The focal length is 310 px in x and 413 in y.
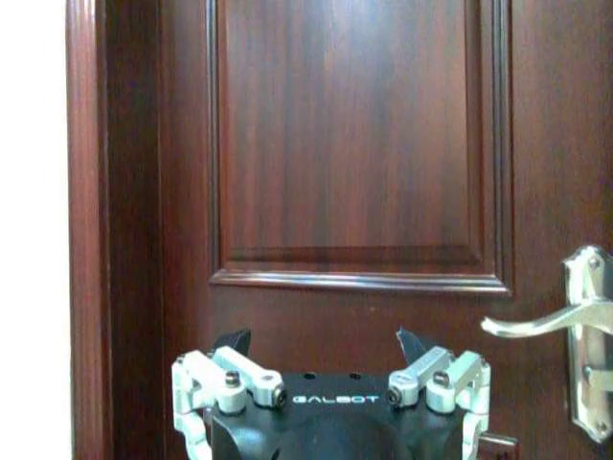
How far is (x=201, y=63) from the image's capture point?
54.3cm

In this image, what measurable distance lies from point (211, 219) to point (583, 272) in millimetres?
501

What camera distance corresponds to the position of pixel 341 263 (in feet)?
1.442

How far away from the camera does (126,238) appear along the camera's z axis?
1.701ft

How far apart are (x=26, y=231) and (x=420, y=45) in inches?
29.27

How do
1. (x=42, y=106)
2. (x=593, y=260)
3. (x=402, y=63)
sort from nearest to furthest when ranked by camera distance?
(x=593, y=260) < (x=402, y=63) < (x=42, y=106)

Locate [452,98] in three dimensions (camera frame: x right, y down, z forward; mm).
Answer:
(176, -125, 381)

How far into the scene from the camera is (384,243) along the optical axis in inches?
16.30

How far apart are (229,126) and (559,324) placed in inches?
18.85

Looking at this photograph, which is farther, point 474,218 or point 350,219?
point 350,219

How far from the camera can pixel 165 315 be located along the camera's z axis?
568mm

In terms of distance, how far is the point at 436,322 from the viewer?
1.266 ft

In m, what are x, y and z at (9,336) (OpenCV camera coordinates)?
(-0.581, 0.150, 0.599)

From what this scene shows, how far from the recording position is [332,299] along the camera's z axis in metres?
0.441

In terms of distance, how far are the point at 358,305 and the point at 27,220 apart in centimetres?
64.6

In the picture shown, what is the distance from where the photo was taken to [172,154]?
566 millimetres

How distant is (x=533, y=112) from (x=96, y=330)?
25.19 inches

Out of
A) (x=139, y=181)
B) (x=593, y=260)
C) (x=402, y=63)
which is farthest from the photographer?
(x=139, y=181)

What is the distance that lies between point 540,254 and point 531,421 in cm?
14.0

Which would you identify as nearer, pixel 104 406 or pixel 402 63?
pixel 402 63

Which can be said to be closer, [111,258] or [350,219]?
[350,219]

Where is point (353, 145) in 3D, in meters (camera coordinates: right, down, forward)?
(0.062, -0.092, 0.431)

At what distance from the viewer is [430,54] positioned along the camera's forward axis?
0.391 metres
